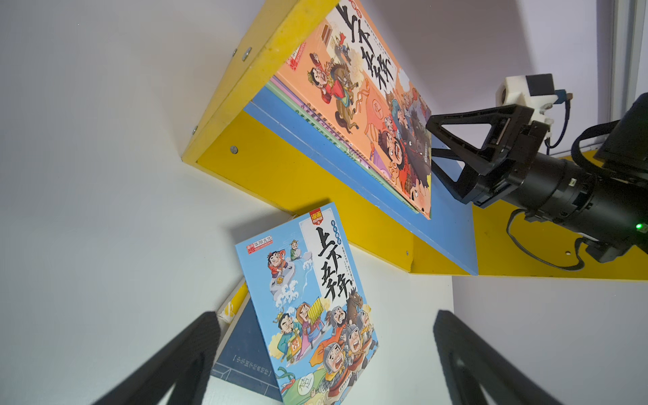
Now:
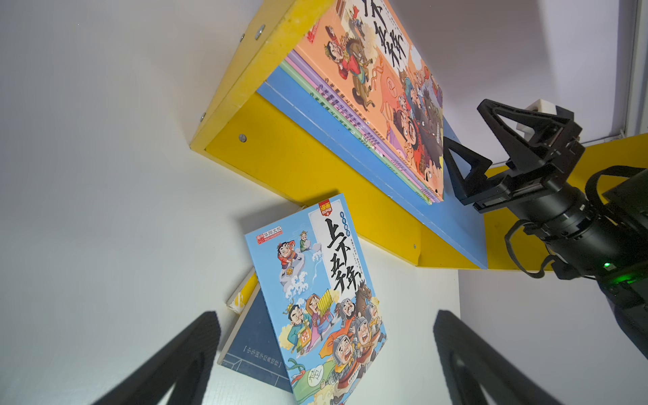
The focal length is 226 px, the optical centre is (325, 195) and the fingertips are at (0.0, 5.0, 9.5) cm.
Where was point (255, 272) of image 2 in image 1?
[245, 282]
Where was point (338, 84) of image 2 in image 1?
[320, 108]
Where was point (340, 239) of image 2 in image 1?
[331, 248]
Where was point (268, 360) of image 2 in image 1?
[258, 369]
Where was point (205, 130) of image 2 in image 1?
[197, 142]
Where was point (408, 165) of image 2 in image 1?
[392, 184]
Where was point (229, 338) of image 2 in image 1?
[218, 348]
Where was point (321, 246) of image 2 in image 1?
[312, 254]
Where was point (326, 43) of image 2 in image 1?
[309, 70]
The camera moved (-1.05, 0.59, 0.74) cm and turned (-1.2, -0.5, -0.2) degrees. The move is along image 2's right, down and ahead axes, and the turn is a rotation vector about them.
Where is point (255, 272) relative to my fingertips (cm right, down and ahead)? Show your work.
Same point in image 1: (245, 282)
Lens distortion: small
With the camera's turn undone = (245, 282) rotated by (1.2, 0.5, 0.2) degrees = (248, 276)
Shift in x = 248 - 255 = -7 px, too small to triangulate
Depth by eye: about 25.9 cm
Right of the camera: about -8.0 cm
Down from the camera: about 8.3 cm
Offset = (right, down, depth) - fingertips = (-8.0, 8.3, 25.9) - (0.0, 5.0, 9.5) = (-8.0, 3.3, 16.4) cm
Would the fingertips close on that exact spot? no
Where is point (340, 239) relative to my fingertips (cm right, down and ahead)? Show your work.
Same point in image 1: (331, 248)
Lens distortion: small
With the camera's turn undone = (331, 248) rotated by (1.2, 0.5, 0.2) degrees = (333, 243)
Shift in x = 333 - 340 = -7 px, too small to triangulate
Depth by eye: about 34.2 cm
Right of the camera: about 2.3 cm
Down from the camera: about 6.3 cm
Offset = (right, down, depth) - fingertips = (2.3, 6.3, 34.2) - (0.0, 5.0, 9.5) = (2.3, 1.3, 24.7) cm
Would the fingertips close on that exact spot? no
